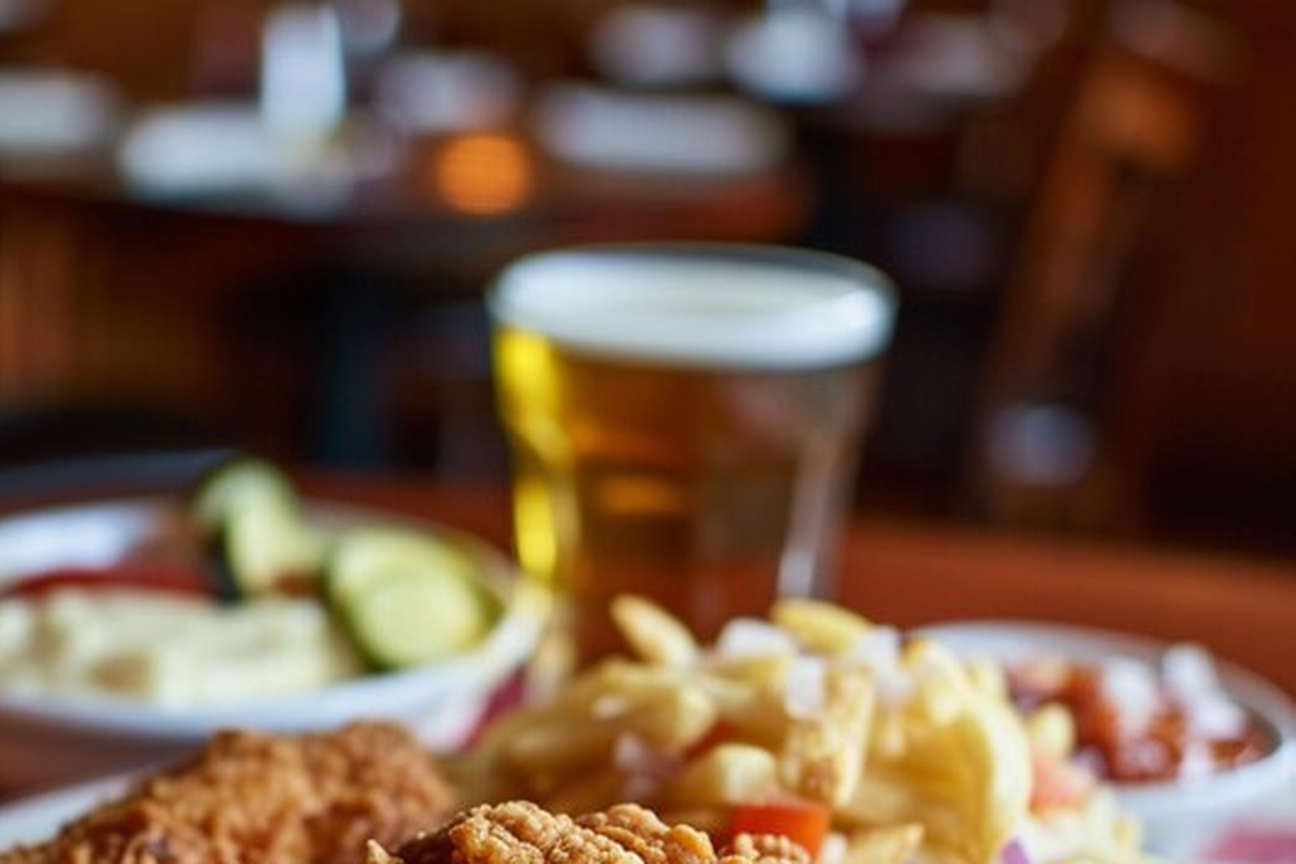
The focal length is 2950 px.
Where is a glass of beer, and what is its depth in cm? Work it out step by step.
Position in the image: (684, 425)
Opposite edges: (547, 660), (796, 250)
Size in the image = √((796 − 547)² + (660 − 250)²) = 480 px
Physical size ≈ 10.3 cm
Distance = focal length × physical size / size in the image = 2950 × 10.3 / 480 = 63.3 cm
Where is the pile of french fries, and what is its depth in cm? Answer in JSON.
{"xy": [914, 855], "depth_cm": 47.2}
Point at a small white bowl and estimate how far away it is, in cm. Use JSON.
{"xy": [135, 723], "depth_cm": 54.3}
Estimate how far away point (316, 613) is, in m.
0.615
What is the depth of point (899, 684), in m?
0.490
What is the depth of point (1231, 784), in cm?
53.7
